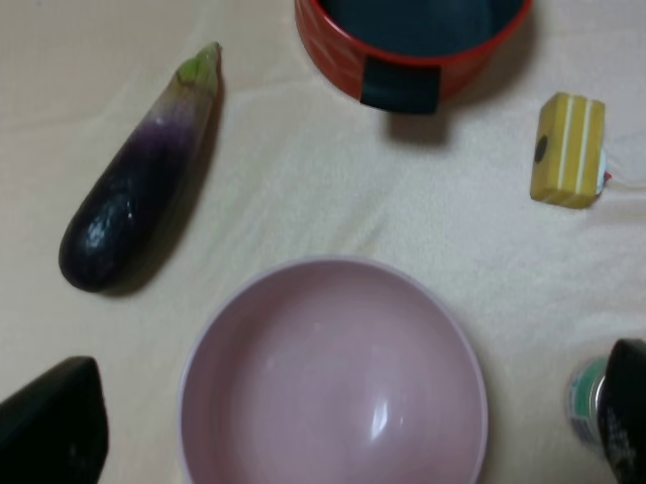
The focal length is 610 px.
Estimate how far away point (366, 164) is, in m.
0.405
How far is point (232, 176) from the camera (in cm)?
39.6
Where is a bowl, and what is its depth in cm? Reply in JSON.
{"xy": [333, 373], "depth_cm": 36.1}
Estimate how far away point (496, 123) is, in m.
0.420
